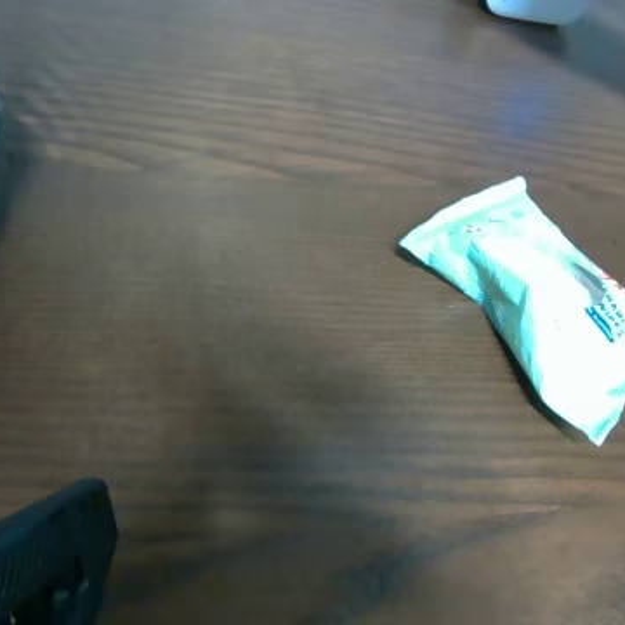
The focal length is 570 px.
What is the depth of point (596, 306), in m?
0.23
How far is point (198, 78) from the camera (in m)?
0.33
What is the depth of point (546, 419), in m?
0.24
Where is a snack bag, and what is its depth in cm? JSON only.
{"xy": [585, 339], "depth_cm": 22.9}
